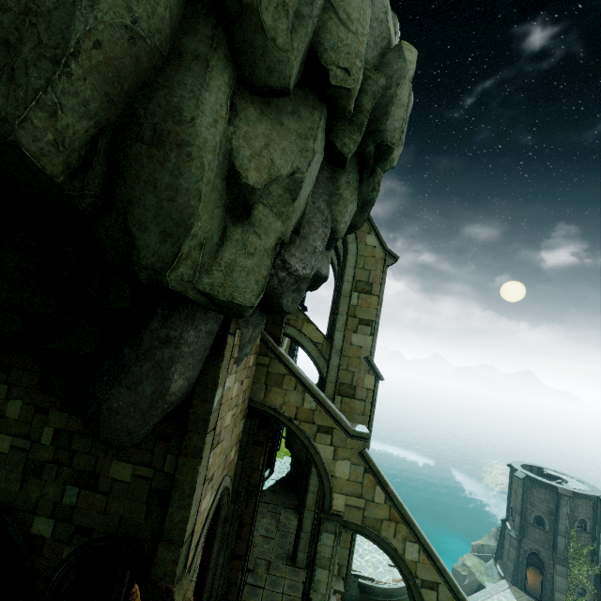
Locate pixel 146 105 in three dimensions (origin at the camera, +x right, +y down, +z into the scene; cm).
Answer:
(-274, -345, 533)

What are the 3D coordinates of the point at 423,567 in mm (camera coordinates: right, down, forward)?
(4116, 8974, 10094)

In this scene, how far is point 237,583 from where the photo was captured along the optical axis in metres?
10.6

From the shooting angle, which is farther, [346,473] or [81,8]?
[346,473]

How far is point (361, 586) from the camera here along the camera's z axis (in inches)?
548

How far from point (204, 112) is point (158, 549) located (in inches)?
367

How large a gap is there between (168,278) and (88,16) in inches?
151

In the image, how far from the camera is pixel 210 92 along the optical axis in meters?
5.62

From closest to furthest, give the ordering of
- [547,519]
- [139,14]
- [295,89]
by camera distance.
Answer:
[139,14], [295,89], [547,519]

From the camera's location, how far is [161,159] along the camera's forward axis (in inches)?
216

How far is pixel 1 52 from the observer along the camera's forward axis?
14.1 feet

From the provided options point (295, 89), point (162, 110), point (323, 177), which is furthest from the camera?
point (323, 177)

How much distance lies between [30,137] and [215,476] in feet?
27.7

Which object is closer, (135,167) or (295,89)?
(135,167)

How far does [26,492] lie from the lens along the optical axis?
7.31 m

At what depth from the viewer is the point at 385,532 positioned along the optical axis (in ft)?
33.8

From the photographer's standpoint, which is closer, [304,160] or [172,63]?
[172,63]

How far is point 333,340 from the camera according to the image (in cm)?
1540

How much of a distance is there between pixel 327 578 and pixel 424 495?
272 feet

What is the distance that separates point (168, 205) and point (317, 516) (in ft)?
36.2

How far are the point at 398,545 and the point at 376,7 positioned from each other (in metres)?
17.5

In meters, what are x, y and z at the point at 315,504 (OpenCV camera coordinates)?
(0.70, 9.78, 14.39)

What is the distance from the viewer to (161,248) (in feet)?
18.9
